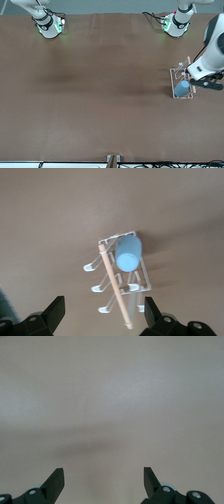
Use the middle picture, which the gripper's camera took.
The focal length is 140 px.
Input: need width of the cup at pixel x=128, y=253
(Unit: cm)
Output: 6.9
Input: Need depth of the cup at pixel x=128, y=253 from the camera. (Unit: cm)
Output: 32.2
